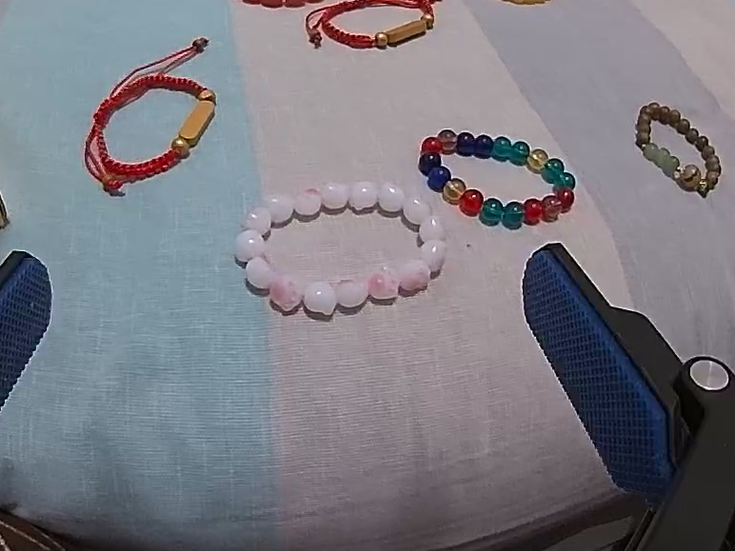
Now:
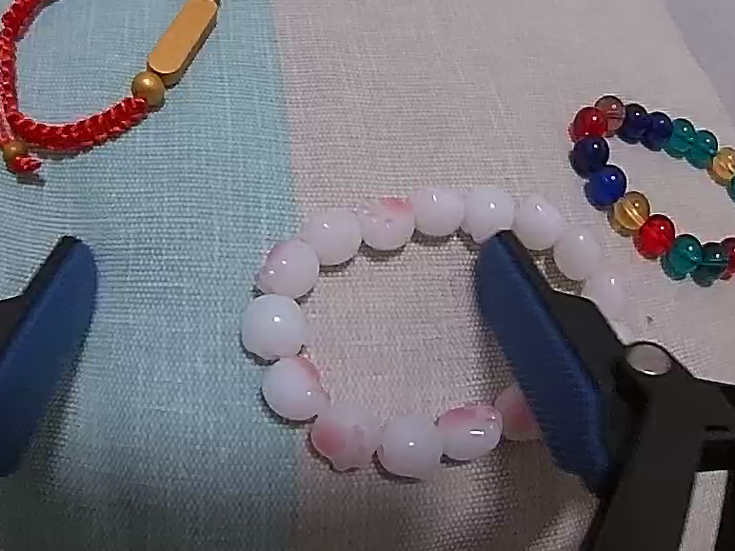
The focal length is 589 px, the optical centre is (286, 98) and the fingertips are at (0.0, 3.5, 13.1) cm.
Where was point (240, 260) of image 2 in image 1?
[234, 221]
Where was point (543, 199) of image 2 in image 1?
[394, 185]
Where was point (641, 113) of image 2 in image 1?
[469, 137]
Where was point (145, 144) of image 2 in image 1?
[181, 173]
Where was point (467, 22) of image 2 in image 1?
[360, 100]
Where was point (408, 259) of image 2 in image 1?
[321, 219]
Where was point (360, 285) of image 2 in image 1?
[296, 232]
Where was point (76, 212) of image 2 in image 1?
[146, 205]
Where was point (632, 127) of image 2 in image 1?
[463, 146]
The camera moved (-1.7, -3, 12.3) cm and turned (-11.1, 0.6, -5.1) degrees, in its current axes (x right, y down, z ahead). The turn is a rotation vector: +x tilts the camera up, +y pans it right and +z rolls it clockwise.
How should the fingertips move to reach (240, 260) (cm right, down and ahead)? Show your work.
In image 1: (234, 221)
Lens distortion: small
With the camera's turn undone = (234, 221) rotated by (11.1, -0.6, 5.1) degrees = (223, 100)
Disparity in y = 100 - 260 = -160 px
Pixels from centre = 100 - 98 = 2 px
Depth = (focal length * move down - pixels from centre * move ahead) / disparity = (589 * (-3) - 2 * 12.3) / (-160) = (-1767 - 24.6) / (-160) = -1791.6 / (-160) = 11.2 cm
Right of the camera = (x - centre x) * depth / focal length = (240 - 286) * 11.2 / 589 = -0.9 cm
Down from the camera = (y - centre y) * depth / focal length = (260 - 98) * 11.2 / 589 = 3.1 cm
From the fingertips = (right, down, depth) - fingertips = (-0.9, 3.1, 11.2) - (0.0, 3.5, 13.1) = (-0.9, -0.4, -1.9) cm
If I closed now, would that point be between the fingertips? yes
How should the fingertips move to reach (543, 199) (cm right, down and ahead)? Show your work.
In image 1: (394, 185)
Lens distortion: too large to triangulate
Depth ≈ 12.2 cm
Right of the camera ≈ 5.8 cm
Down from the camera ≈ 2.3 cm
From the fingertips = (right, down, depth) - fingertips = (5.8, 2.3, 12.2) - (0.0, 3.5, 13.1) = (5.8, -1.2, -0.9) cm
If I closed now, would that point be between the fingertips? no
